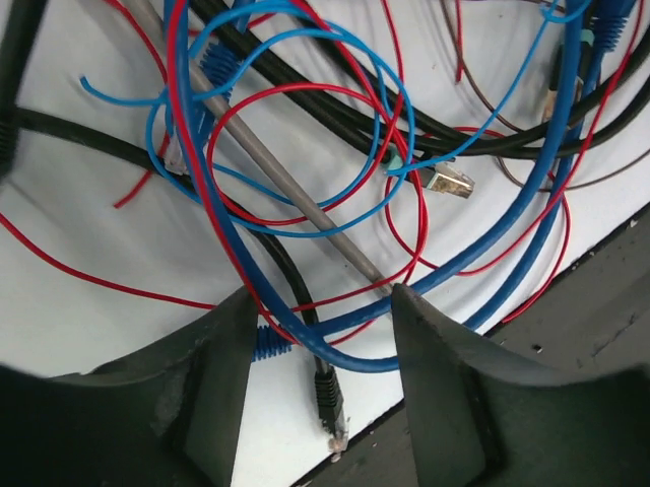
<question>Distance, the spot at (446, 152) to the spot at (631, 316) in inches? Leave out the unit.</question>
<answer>7.0</answer>
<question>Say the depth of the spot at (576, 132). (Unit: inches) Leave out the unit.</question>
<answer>7.5</answer>
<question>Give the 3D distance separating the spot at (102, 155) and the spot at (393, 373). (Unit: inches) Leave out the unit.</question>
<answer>6.3</answer>
